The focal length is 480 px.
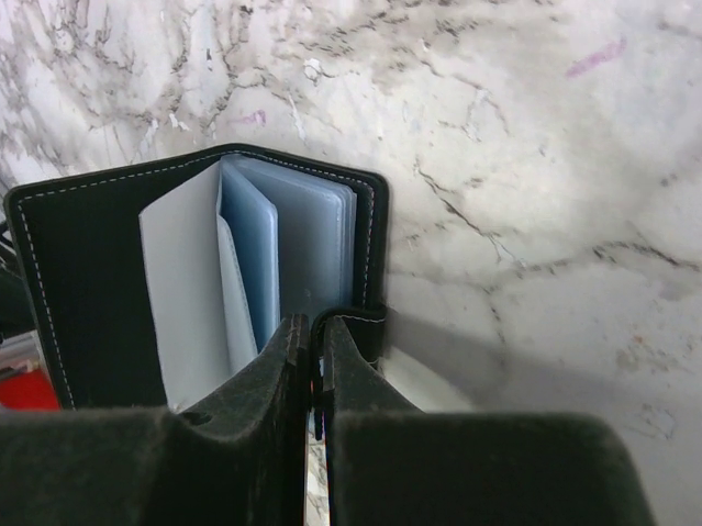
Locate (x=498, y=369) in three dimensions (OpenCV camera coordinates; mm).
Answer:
(40, 29, 129)

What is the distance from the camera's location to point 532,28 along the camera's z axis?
0.10 metres

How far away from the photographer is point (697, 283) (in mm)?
92

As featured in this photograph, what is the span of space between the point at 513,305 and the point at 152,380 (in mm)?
129

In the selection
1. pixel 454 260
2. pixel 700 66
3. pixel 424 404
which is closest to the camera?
pixel 700 66

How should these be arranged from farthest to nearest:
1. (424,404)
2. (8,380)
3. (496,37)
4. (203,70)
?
(8,380) > (203,70) > (424,404) > (496,37)

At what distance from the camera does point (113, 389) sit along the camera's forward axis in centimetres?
16.2

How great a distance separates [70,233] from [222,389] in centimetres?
8.7

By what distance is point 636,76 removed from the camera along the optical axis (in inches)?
3.53

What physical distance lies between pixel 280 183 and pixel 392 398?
89 millimetres

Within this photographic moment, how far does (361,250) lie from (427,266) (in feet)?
0.07

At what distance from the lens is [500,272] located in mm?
121

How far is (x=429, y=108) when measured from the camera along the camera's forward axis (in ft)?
0.40

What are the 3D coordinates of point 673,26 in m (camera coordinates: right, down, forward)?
(0.056, -0.041, 0.084)

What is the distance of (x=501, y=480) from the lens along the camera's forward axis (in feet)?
0.10

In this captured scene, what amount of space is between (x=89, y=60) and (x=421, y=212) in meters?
0.24

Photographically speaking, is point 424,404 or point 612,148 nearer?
point 612,148

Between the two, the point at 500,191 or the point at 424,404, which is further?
the point at 424,404

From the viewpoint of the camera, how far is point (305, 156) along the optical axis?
16.1 centimetres

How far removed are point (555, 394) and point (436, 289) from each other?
0.133 ft

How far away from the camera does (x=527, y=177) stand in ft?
0.36

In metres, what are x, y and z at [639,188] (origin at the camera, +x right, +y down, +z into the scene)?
(0.056, -0.015, 0.094)
